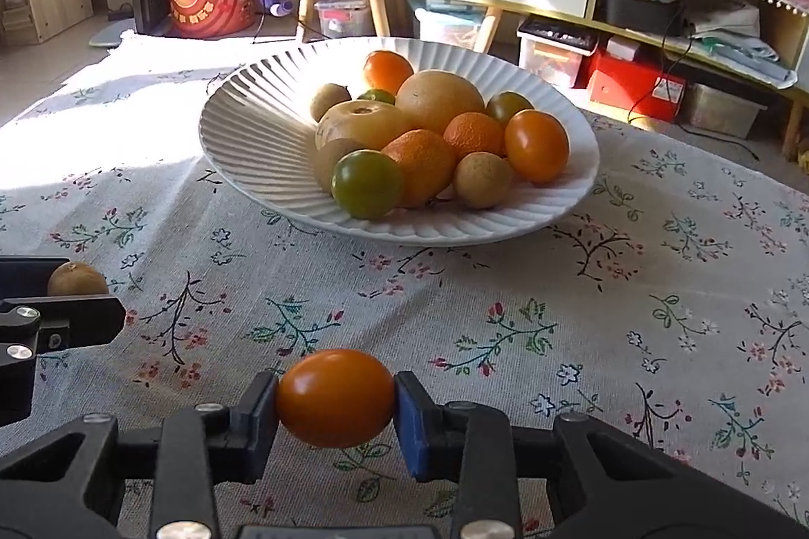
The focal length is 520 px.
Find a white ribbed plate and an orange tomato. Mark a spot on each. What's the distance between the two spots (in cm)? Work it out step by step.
White ribbed plate: at (256, 128), depth ~ 26.7 cm
Orange tomato: at (337, 399), depth ~ 12.0 cm
Difference across the image ~ 11.3 cm
Depth difference = 26.7 - 12.0 = 14.7 cm
Total distance = sqrt(difference across the image**2 + depth difference**2) = sqrt(11.3**2 + 14.7**2) = 18.5 cm
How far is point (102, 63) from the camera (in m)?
0.403
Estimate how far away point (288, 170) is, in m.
0.250
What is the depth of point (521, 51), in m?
1.069
